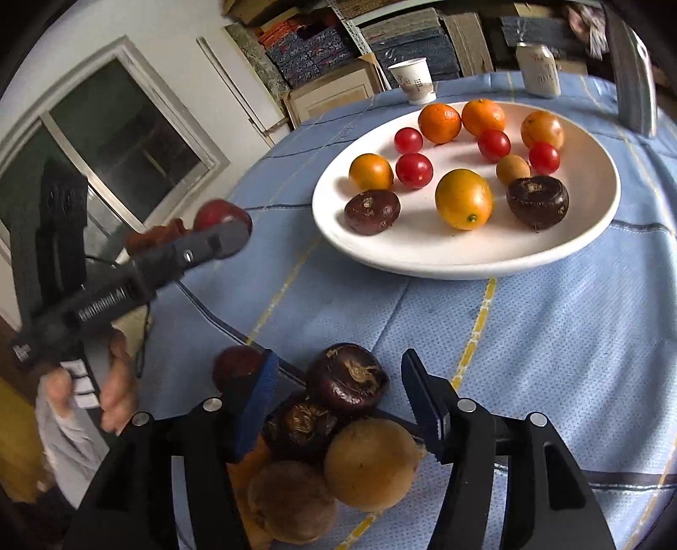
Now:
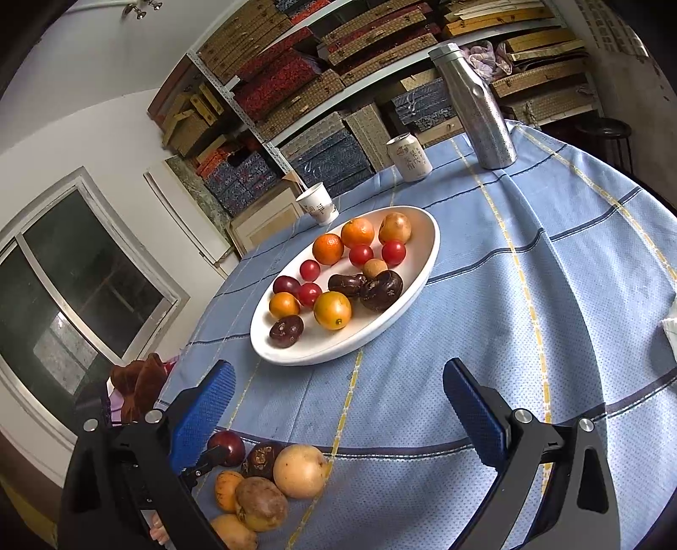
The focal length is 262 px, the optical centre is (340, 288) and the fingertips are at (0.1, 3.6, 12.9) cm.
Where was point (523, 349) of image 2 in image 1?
out of view
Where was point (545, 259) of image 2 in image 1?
out of view
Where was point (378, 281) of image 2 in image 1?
[541, 187]
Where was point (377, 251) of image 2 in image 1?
[516, 148]
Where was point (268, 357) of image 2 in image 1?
[337, 242]
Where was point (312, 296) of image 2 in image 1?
[420, 171]
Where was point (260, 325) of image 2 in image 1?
[328, 193]
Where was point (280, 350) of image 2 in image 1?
[357, 237]
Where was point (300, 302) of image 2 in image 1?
[397, 175]
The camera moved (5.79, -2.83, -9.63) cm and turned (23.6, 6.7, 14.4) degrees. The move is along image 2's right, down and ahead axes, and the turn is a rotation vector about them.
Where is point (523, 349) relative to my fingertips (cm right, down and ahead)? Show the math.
Match in image 1: out of view, so can't triangulate
Depth by eye: about 13.8 cm
Right of the camera: about 12.1 cm
Down from the camera: about 4.0 cm
From the fingertips = (right, down, depth) - fingertips = (12.1, 4.0, 13.8) - (0.1, 3.6, 12.9) = (12.0, 0.4, 0.9) cm
Would closing now pinch that exact spot? no
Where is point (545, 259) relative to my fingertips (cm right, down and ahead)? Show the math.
Match in image 1: out of view, so can't triangulate
Depth by eye: about 16.6 cm
Right of the camera: about 17.0 cm
Down from the camera: about -2.4 cm
From the fingertips = (right, down, depth) - fingertips = (17.0, -2.4, 16.6) - (0.1, 3.6, 12.9) = (16.9, -6.0, 3.7) cm
Would closing now pinch that exact spot? no
